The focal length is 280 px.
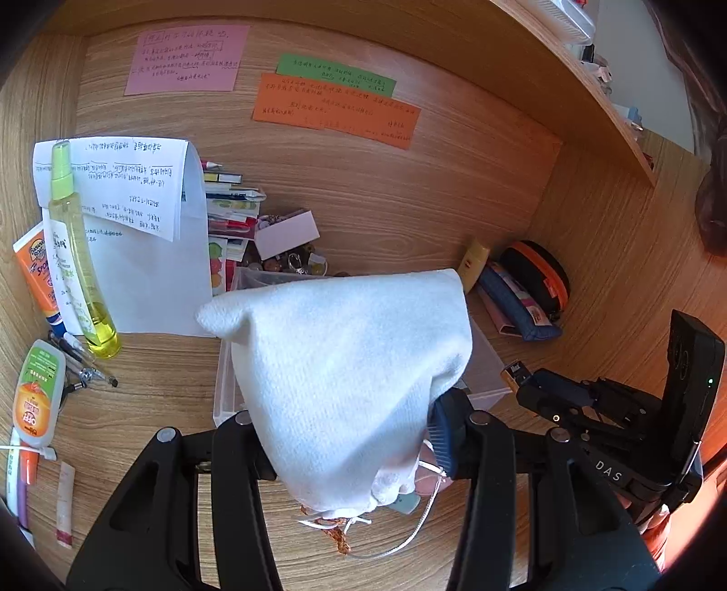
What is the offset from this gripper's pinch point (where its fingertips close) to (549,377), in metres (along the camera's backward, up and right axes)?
(-0.048, -0.031, 0.147)

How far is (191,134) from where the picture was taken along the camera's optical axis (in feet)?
0.80

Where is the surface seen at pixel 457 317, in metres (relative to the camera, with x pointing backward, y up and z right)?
(-0.092, -0.008, 0.032)

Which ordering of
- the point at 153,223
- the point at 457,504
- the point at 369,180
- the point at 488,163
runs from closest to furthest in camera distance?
the point at 153,223 < the point at 457,504 < the point at 369,180 < the point at 488,163

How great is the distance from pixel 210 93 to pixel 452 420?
14.40 inches

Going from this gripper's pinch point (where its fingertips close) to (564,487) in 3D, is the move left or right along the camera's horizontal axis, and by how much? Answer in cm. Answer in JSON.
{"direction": "right", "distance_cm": 5.0}

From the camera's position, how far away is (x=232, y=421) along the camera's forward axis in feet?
0.24

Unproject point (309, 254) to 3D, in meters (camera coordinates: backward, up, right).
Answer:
(-0.341, 0.049, -0.068)

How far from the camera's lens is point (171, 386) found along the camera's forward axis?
21.0 centimetres

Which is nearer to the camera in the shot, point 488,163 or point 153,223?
point 153,223

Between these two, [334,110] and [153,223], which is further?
[334,110]

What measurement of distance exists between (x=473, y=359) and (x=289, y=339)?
0.26 meters

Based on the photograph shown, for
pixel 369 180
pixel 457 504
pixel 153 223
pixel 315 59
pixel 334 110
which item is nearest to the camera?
pixel 153 223

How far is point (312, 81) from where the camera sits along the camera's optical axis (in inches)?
9.92

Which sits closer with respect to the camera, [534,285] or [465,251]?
[534,285]

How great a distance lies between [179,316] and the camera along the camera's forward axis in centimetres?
24.7

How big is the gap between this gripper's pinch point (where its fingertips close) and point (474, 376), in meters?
0.20

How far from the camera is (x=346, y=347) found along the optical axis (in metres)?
0.08

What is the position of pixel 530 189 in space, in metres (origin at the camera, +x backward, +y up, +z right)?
(-0.440, 0.201, 0.320)

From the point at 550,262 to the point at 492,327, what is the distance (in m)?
0.15

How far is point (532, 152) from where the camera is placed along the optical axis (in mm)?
391

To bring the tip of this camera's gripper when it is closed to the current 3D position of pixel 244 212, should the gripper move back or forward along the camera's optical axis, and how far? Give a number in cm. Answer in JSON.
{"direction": "forward", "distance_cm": 9.8}

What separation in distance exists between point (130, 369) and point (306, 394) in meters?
0.26

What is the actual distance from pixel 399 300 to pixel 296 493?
0.232ft

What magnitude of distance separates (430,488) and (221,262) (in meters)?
0.28

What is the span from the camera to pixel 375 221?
40.2 centimetres

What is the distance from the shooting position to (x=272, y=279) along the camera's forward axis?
27.4 centimetres
